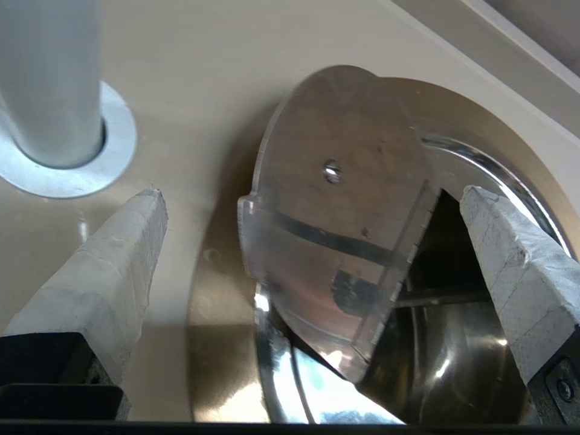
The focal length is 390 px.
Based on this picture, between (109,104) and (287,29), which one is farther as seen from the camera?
(287,29)

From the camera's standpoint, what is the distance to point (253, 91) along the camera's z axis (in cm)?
21.9

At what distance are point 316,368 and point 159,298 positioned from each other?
0.257 feet

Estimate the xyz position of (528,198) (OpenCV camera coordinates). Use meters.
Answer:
(0.169, -0.013, 0.281)

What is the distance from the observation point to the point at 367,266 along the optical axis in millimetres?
207

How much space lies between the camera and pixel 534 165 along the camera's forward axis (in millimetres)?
296

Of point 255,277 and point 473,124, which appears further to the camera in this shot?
point 473,124

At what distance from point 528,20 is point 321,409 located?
1.012 feet

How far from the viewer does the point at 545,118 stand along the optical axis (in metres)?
0.34

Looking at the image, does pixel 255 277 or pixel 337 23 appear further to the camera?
pixel 337 23

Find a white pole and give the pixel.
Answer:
(39,90)

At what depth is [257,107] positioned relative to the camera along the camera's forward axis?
21.6cm

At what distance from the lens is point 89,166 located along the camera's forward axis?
0.17 meters

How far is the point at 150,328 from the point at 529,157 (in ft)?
0.94

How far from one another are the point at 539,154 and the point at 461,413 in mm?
224

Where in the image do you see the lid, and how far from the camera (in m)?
(328, 241), 0.200 m

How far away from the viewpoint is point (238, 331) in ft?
0.56

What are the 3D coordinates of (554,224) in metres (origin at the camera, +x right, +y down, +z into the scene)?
(0.188, 0.005, 0.282)

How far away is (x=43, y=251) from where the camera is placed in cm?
15.2
